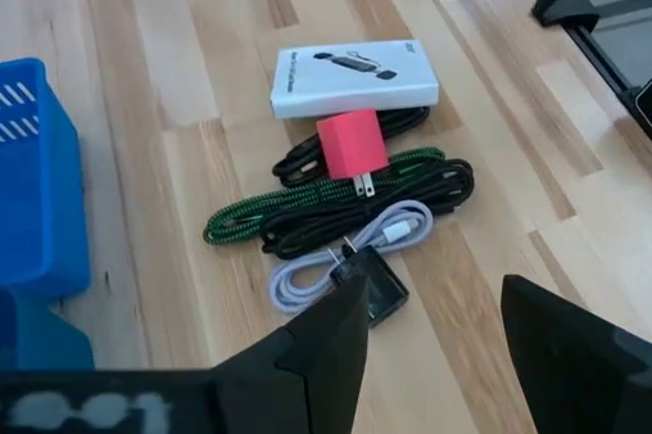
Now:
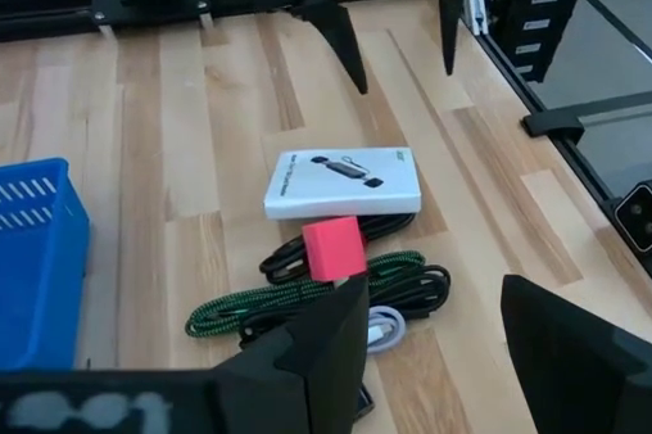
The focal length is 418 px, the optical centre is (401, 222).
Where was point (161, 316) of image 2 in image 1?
[174, 227]
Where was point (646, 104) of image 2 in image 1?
[638, 10]
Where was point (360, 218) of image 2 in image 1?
[377, 112]
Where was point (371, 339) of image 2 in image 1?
[396, 236]
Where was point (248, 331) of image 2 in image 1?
[270, 236]
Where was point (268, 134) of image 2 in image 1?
[261, 32]
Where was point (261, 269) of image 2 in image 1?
[274, 172]
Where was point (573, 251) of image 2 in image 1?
[592, 141]
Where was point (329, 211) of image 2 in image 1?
[342, 106]
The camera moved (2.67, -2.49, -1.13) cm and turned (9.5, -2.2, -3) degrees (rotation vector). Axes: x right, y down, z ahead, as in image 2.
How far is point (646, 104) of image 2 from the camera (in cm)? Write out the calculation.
In image 1: (638, 10)
Lens distortion: small
Without the rotation = (638, 10) rotated by (-9.5, 2.2, 3) degrees = (652, 100)
Disparity in x = 652 − 646 = 6 px, too small to triangulate
Depth by eye ≈ 188.2 cm
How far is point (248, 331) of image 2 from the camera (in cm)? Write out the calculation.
In image 1: (270, 236)
Lens distortion: small
Without the rotation = (270, 236) rotated by (-9.5, 2.2, 3) degrees = (283, 299)
Disparity in x = 283 − 248 = 35 px
Pixels from centre = 283 − 401 = -118 px
Depth = (focal length × move right − pixels from centre × move ahead) ÷ disparity = (418 × 2.67 − (-118) × (-1.13)) ÷ 35 = (1116.06 − 133.34) ÷ 35 = 982.72 ÷ 35 = 28.1 cm
